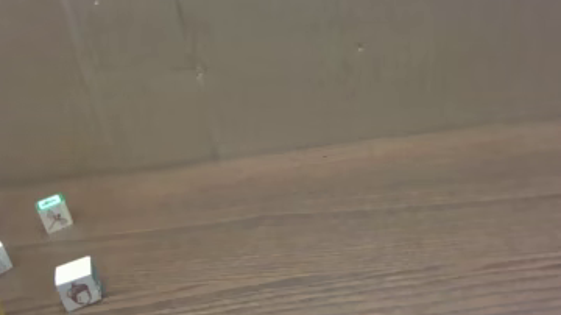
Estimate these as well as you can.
The cube at (77, 276) width?
Answer: 3.4 centimeters
Camera distance of the cube at (77, 276)?
Answer: 41.8 centimeters
